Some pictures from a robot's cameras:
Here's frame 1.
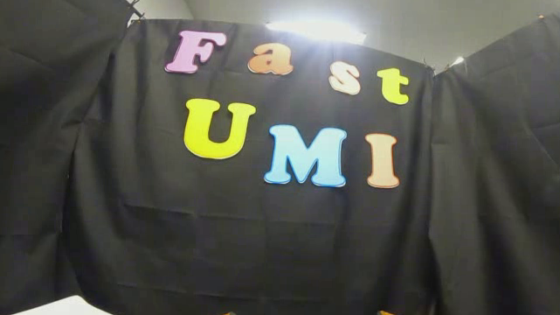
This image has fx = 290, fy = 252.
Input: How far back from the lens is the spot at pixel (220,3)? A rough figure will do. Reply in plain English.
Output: The range from the camera to the spot at pixel (220,3) is 3.1 meters.
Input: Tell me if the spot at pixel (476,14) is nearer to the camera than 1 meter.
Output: No.
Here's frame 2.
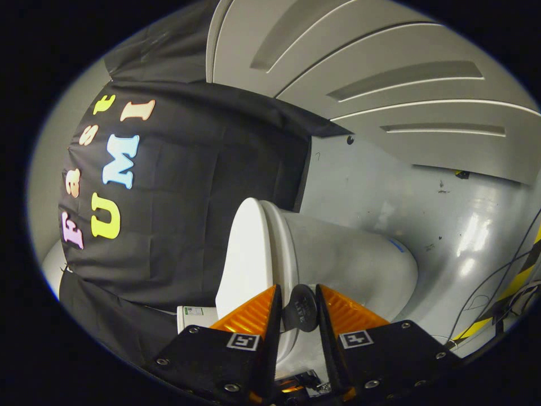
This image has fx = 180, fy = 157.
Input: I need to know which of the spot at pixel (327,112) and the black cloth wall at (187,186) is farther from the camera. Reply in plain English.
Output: Measured from the camera, the farther of the spot at pixel (327,112) and the black cloth wall at (187,186) is the black cloth wall at (187,186).
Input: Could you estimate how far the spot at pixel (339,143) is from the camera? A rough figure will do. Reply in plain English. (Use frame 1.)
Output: The range from the camera to the spot at pixel (339,143) is 1.4 meters.
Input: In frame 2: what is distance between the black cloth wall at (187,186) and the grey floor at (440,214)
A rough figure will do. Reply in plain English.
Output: The Euclidean distance from the black cloth wall at (187,186) to the grey floor at (440,214) measures 1.1 meters.
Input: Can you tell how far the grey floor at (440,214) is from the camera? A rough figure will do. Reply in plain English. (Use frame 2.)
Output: The grey floor at (440,214) has a depth from the camera of 0.3 meters.
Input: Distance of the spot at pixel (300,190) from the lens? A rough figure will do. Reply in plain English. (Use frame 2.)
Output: The spot at pixel (300,190) lies at roughly 1.1 meters from the camera.
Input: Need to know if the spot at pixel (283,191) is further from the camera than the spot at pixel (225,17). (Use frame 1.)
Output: No.
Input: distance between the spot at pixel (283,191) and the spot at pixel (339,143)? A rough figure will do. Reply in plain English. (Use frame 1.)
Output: Going straight from the spot at pixel (283,191) to the spot at pixel (339,143) covers 0.4 meters.
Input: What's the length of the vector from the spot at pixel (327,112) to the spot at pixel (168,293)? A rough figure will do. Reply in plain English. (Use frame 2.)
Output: The straight-line distance between the spot at pixel (327,112) and the spot at pixel (168,293) is 1.4 meters.
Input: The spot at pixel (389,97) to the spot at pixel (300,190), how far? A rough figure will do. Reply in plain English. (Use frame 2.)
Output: The vector from the spot at pixel (389,97) to the spot at pixel (300,190) has a length of 1.0 meters.
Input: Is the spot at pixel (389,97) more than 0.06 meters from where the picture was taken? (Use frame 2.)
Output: Yes.
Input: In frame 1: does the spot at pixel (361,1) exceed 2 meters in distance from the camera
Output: Yes.
